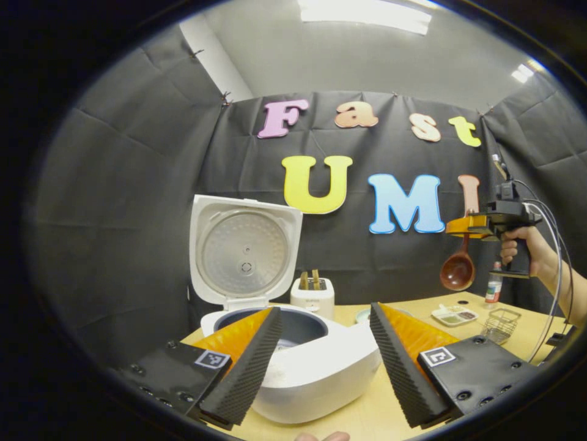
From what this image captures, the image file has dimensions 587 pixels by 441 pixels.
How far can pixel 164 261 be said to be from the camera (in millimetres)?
760

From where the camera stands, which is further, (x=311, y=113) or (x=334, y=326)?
(x=311, y=113)

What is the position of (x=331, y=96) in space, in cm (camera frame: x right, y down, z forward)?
(20.3, -90.1, 99.8)

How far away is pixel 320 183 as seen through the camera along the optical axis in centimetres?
89.8

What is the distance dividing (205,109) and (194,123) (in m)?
0.16

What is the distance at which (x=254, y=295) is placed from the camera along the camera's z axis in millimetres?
419

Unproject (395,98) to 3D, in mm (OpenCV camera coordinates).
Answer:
(611, -903, 890)

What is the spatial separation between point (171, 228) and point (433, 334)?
1.01m

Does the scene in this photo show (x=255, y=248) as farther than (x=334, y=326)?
Yes

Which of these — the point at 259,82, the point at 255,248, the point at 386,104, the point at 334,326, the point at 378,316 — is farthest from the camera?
the point at 259,82

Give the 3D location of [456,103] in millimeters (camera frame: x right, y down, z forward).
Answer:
(1952, -1736, 1361)

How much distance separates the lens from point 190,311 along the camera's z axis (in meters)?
0.84

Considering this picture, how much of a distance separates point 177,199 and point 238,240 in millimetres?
709

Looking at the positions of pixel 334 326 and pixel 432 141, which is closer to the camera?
pixel 334 326

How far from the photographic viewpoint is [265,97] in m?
1.11

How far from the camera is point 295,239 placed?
0.46m

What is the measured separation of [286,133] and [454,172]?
0.95 metres

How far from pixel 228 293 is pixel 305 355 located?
26.2 centimetres

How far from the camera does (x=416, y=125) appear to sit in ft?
2.69

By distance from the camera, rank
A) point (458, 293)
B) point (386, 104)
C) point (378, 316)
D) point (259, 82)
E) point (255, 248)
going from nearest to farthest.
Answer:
point (378, 316) → point (255, 248) → point (458, 293) → point (386, 104) → point (259, 82)

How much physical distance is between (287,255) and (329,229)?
17.29 inches

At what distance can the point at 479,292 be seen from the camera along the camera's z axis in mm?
605

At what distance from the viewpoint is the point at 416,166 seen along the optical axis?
794 millimetres
